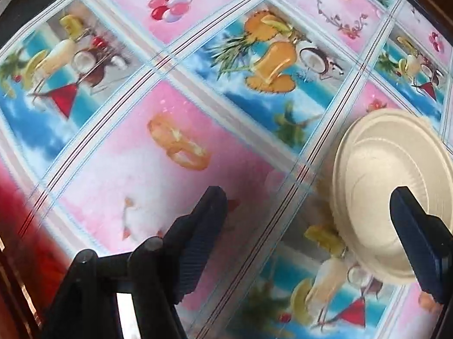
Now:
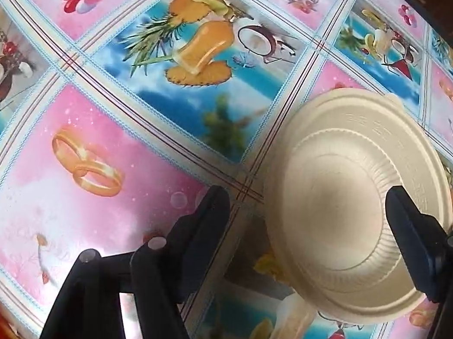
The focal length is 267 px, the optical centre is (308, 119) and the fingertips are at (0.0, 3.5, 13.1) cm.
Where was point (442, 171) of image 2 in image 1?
out of view
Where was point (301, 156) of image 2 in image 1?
[349, 156]
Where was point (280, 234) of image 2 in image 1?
[328, 211]
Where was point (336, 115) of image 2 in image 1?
[378, 128]
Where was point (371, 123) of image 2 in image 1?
[404, 136]
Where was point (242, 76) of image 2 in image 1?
[303, 88]
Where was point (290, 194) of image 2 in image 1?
[339, 184]
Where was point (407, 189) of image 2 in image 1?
[422, 194]
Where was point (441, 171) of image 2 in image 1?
out of view
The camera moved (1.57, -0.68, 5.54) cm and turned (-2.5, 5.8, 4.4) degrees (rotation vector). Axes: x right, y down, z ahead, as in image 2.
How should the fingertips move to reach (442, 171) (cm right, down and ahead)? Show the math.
In image 1: out of view, so can't triangulate
Depth by eye ≈ 18.5 cm
Right of the camera ≈ 10.4 cm
Down from the camera ≈ 4.0 cm
Offset = (right, down, depth) − fingertips = (10.4, 4.0, 18.5) − (0.0, 3.5, 13.1) = (10.4, 0.5, 5.4) cm
Would closing now pinch that exact spot? no
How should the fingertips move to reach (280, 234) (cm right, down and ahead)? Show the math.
In image 1: (328, 211)
Lens distortion: too large to triangulate
Depth by eye ≈ 11.5 cm
Right of the camera ≈ -1.3 cm
Down from the camera ≈ 5.4 cm
Offset = (right, down, depth) − fingertips = (-1.3, 5.4, 11.5) − (0.0, 3.5, 13.1) = (-1.3, 1.9, -1.6) cm
Would closing now pinch that exact spot? maybe
